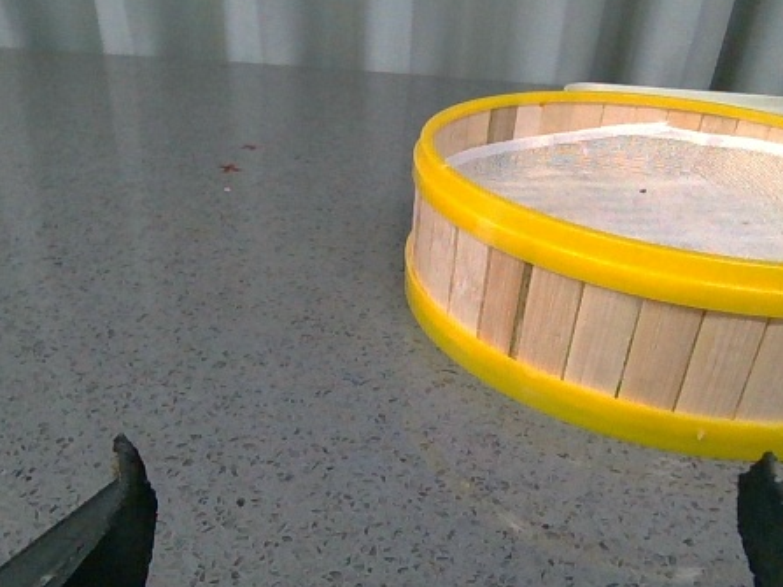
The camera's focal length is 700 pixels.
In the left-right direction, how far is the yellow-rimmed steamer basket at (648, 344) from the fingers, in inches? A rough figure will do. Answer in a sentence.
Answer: Centering the tool tip on the yellow-rimmed steamer basket at (648, 344) calls for a sideways translation of 3 in to the right.
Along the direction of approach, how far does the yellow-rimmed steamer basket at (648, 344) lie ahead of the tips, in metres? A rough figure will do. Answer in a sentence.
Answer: The axial distance from the jaws to the yellow-rimmed steamer basket at (648, 344) is 0.11 m.
